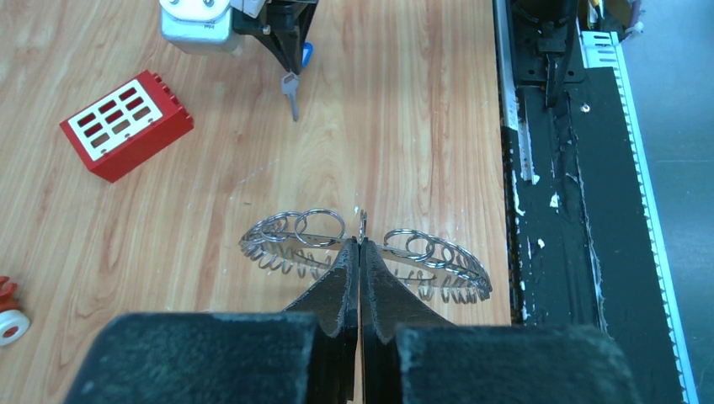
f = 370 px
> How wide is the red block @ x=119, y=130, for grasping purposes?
70 mm
